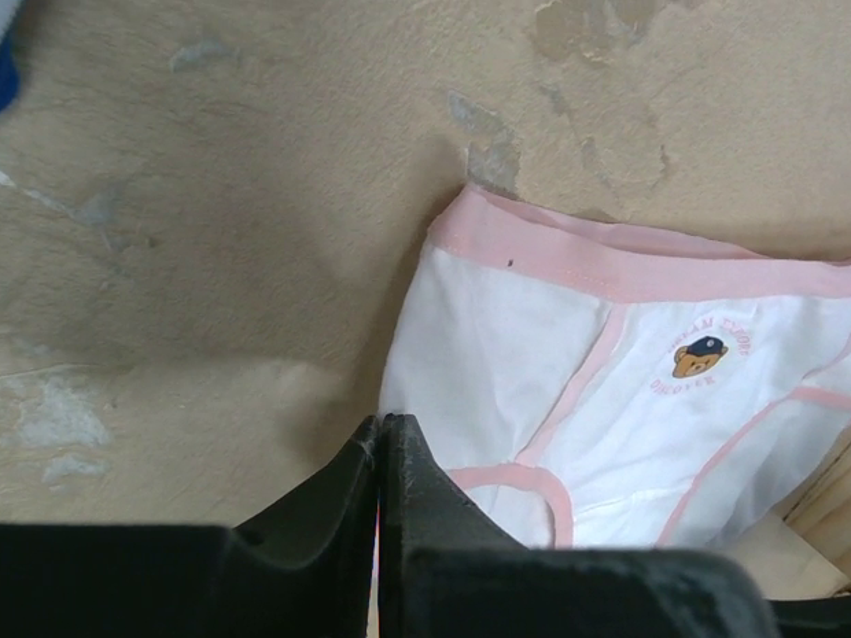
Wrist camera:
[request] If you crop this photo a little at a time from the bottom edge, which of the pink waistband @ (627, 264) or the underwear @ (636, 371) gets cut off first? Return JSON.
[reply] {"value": "the underwear"}
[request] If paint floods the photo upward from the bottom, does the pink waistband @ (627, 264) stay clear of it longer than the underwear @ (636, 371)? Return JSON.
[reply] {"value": "yes"}
